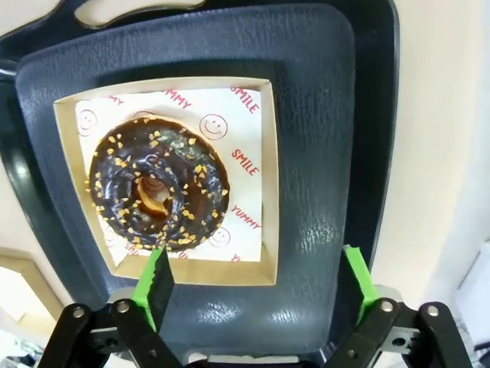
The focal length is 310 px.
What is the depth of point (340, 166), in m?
0.203
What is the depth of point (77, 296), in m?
0.271
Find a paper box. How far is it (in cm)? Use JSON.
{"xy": [233, 271], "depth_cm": 22.2}
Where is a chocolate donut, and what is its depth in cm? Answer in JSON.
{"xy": [150, 146], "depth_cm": 16.6}
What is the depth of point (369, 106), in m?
0.173
